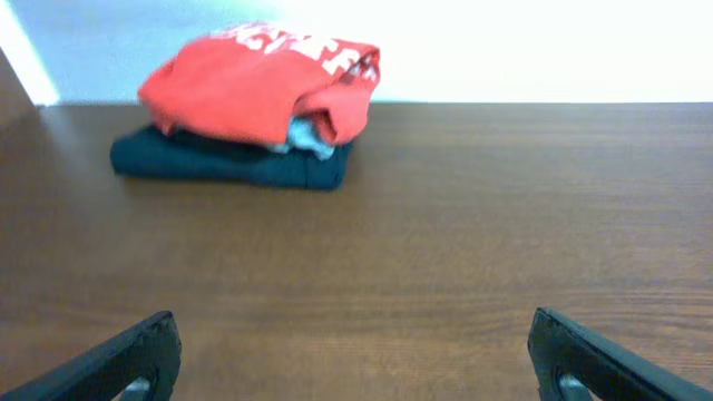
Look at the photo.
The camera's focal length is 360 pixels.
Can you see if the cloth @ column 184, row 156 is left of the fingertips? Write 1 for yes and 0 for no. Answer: 1
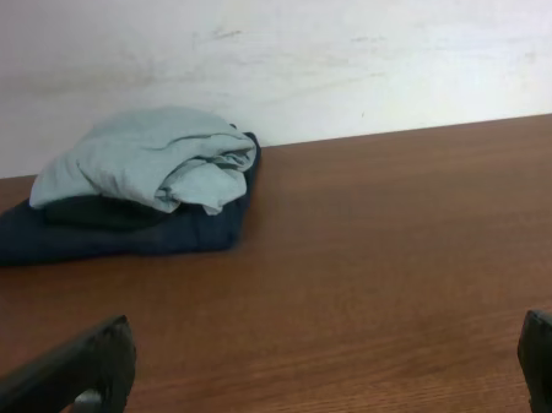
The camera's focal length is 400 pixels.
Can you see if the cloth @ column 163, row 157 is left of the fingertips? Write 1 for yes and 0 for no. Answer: 1
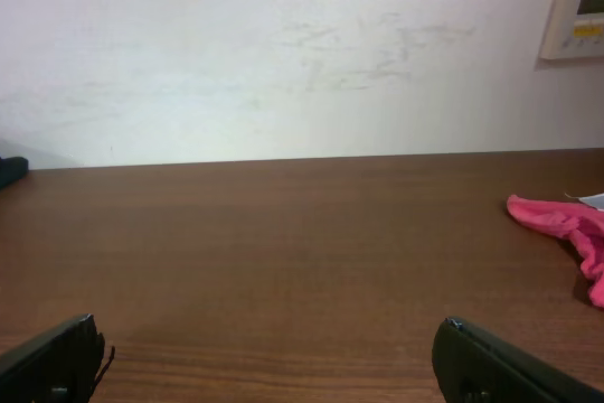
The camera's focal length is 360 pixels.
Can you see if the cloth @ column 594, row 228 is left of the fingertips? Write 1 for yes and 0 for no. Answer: 0
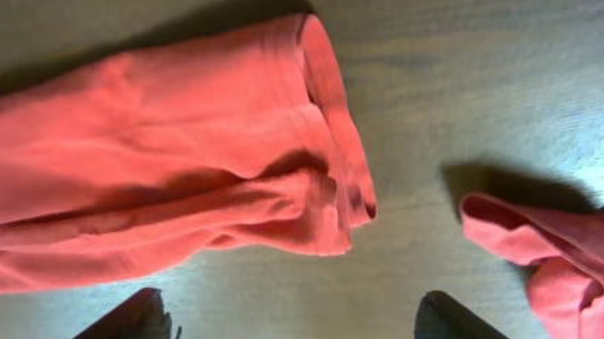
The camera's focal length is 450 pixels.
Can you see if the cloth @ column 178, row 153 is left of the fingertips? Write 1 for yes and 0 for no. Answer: 1
